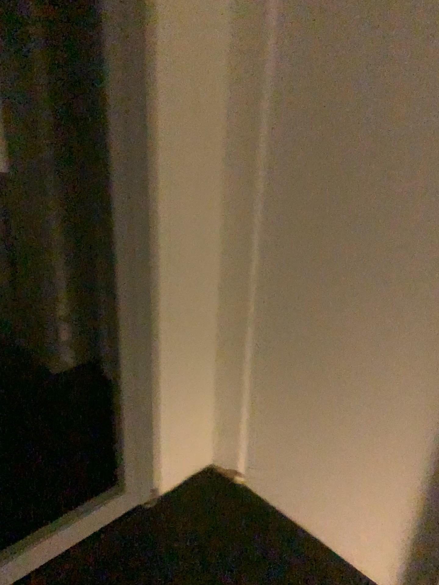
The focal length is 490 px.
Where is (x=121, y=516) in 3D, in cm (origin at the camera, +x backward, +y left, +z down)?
(-176, 35, 83)

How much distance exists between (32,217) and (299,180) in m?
1.49

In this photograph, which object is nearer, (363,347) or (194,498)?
(363,347)

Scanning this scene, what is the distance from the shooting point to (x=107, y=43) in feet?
4.02

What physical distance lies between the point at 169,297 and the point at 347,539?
0.98m

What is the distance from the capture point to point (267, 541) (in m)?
1.68

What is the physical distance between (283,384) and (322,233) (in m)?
0.54

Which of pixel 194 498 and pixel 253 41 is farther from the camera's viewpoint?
pixel 194 498

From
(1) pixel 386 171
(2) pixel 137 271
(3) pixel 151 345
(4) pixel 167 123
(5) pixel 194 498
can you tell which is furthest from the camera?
(5) pixel 194 498

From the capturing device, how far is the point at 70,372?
2.58m

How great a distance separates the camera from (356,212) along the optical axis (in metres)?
1.27

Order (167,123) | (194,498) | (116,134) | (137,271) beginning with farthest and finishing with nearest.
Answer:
1. (194,498)
2. (137,271)
3. (167,123)
4. (116,134)

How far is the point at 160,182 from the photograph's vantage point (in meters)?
1.45

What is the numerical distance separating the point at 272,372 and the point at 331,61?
957 millimetres

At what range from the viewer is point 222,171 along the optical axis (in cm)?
156

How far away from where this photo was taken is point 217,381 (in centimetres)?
183

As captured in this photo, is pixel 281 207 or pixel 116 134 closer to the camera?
pixel 116 134

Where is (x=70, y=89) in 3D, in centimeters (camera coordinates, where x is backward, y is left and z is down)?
(-223, 68, -90)

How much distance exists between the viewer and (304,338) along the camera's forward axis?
4.92 ft

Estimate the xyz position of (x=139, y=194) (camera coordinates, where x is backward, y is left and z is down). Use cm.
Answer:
(-142, 23, -27)

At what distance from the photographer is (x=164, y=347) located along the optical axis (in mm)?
1695

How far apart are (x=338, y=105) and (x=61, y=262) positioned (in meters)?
1.69

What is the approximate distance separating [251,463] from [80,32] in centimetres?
187
